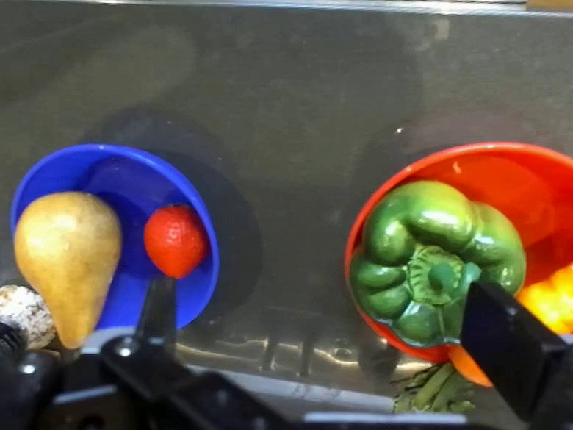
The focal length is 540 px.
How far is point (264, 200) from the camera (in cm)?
34.8
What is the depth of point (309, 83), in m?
0.31
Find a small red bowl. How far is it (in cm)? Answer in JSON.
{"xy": [555, 198], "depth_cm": 30.4}
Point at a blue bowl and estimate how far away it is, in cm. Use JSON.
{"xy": [117, 173], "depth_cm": 35.9}
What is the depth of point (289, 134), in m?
0.32
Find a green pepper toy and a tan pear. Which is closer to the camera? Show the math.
Green pepper toy: pixel (440, 242), depth ≈ 25.4 cm
Tan pear: pixel (67, 233), depth ≈ 32.1 cm
Depths: 25.4 < 32.1
Closer: green pepper toy
